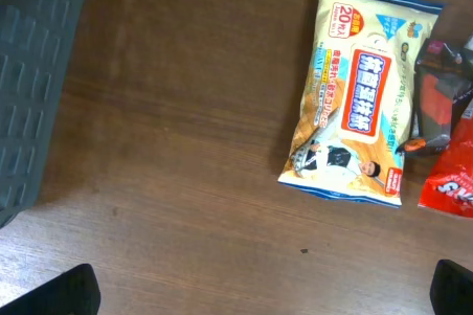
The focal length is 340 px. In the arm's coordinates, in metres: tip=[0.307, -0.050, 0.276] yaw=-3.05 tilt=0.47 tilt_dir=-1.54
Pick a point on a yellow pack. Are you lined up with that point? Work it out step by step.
Yellow pack: pixel (344, 165)
Where the gripper would land: (259, 193)
Error right in the picture: about 0.087 m
Error up in the picture: about 0.033 m
Picture right, in the arm's axes = (cos(yaw), sin(yaw)) = (cos(-3.05), sin(-3.05)) = (-0.996, -0.091)
Picture up, in the arm's axes = (-sin(yaw), cos(yaw)) = (0.091, -0.996)
Move = error right * picture right + error up * picture up = 0.087 * (-0.996, -0.091) + 0.033 * (0.091, -0.996) = (-0.084, -0.041) m
Goal = tip + move = (0.307, -0.050) + (-0.084, -0.041) = (0.223, -0.091) m
Length of the move = sqrt((-0.084)^2 + (-0.041)^2) = 0.093 m
Lined up (within 0.02 m)? 0.093 >= 0.02, so no
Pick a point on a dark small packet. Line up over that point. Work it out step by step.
Dark small packet: pixel (453, 69)
Where the gripper would land: (259, 193)
Error right in the picture: about 0.205 m
Error up in the picture: about 0.136 m
Picture right, in the arm's axes = (cos(yaw), sin(yaw)) = (cos(-3.05), sin(-3.05)) = (-0.996, -0.091)
Picture up, in the arm's axes = (-sin(yaw), cos(yaw)) = (0.091, -0.996)
Move = error right * picture right + error up * picture up = 0.205 * (-0.996, -0.091) + 0.136 * (0.091, -0.996) = (-0.192, -0.154) m
Goal = tip + move = (0.307, -0.050) + (-0.192, -0.154) = (0.115, -0.204) m
Length of the move = sqrt((-0.192)^2 + (-0.154)^2) = 0.246 m
Already lined up (within 0.02 m)? 0.246 >= 0.02, so no
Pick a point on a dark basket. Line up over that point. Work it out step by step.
Dark basket: pixel (5, 13)
Where the gripper would land: (259, 193)
Error right in the picture: about -0.191 m
Error up in the picture: about 0.144 m
Picture right, in the arm's axes = (cos(yaw), sin(yaw)) = (cos(-3.05), sin(-3.05)) = (-0.996, -0.091)
Picture up, in the arm's axes = (-sin(yaw), cos(yaw)) = (0.091, -0.996)
Move = error right * picture right + error up * picture up = -0.191 * (-0.996, -0.091) + 0.144 * (0.091, -0.996) = (0.203, -0.126) m
Goal = tip + move = (0.307, -0.050) + (0.203, -0.126) = (0.510, -0.176) m
Length of the move = sqrt(0.203^2 + (-0.126)^2) = 0.239 m
Already lined up (within 0.02 m)? 0.239 >= 0.02, so no
